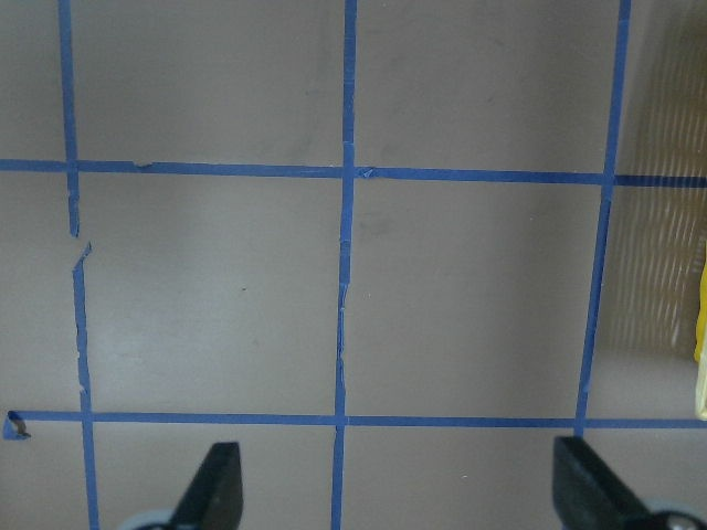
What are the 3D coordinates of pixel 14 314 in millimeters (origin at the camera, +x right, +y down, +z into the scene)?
(-317, 46, 476)

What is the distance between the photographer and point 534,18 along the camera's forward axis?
17.41 inches

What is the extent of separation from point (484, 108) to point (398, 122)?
0.253 ft

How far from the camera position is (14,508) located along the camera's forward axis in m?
0.513

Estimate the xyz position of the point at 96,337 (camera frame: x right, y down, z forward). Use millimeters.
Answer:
(-243, 68, 482)

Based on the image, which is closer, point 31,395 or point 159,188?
point 159,188

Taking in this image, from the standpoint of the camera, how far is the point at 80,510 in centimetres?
51.5

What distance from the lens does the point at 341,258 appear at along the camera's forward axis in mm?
476

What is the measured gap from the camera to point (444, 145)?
0.460 m

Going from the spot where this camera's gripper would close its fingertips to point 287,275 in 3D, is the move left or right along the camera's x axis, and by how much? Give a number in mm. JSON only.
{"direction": "left", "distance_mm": 75}

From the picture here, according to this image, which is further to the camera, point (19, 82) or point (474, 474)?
point (474, 474)

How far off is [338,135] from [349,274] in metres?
0.126

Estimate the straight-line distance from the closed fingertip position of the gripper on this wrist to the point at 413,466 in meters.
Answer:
0.386

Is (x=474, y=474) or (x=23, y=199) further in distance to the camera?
(x=474, y=474)

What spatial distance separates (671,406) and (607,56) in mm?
344

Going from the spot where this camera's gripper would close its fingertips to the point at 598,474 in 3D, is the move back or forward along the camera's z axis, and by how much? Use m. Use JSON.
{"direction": "back", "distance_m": 0.039}

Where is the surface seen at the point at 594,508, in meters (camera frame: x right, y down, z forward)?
(0.056, 0.057, 0.119)

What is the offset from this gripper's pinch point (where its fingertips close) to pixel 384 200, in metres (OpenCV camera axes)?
(0.015, -0.116, 0.307)

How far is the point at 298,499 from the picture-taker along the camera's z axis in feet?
1.701

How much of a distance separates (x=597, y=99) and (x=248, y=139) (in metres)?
0.312

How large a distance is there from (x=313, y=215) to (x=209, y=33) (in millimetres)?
178

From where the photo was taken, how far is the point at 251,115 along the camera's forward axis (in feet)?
1.478

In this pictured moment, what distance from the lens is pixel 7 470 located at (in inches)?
19.88

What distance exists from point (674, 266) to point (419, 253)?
0.799 ft

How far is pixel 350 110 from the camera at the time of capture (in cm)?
45.2
